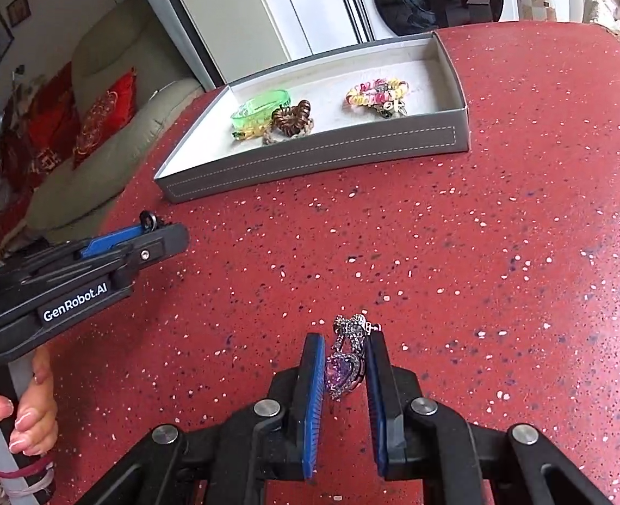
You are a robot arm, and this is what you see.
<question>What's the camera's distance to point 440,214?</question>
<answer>19.4 cm.</answer>
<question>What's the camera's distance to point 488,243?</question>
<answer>16.9 cm.</answer>
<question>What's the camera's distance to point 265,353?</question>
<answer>18.2 cm.</answer>
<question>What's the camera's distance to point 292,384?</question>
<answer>8.6 cm.</answer>
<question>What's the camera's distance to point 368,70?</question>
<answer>36.7 cm.</answer>
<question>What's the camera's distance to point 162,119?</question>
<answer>90.4 cm.</answer>
